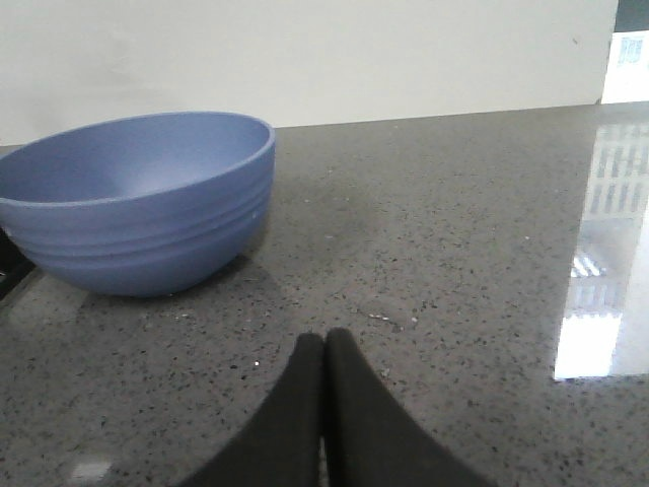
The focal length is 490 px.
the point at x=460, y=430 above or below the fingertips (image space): below
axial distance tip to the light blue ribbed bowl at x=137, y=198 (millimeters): 98
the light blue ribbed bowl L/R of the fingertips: left
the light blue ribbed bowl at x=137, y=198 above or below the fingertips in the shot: above
